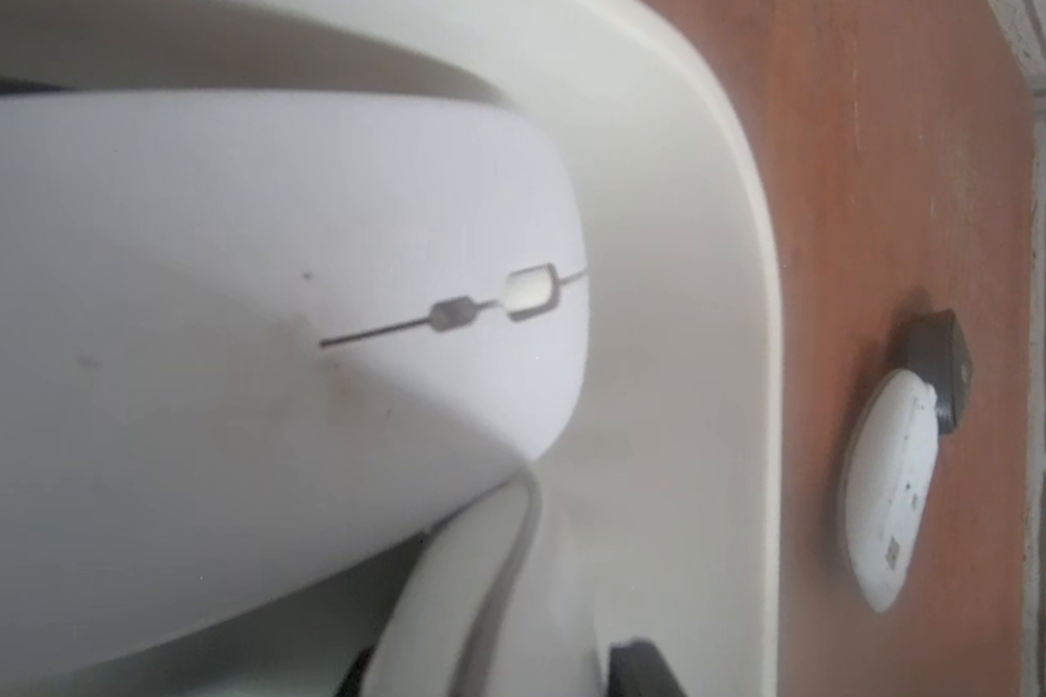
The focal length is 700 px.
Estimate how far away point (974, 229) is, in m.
0.527
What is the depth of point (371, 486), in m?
0.088
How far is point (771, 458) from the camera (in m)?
0.137
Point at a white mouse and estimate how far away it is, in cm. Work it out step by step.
Pixel: (100, 357)
Opposite edges: (109, 92), (163, 640)
Span in pixels = sqrt((163 - 109)**2 + (640 - 92)**2) = 551 px
Physical span ~ 5.4 cm
Depth = focal length * physical span / span in pixels = 700 * 5.4 / 551 = 6.9 cm
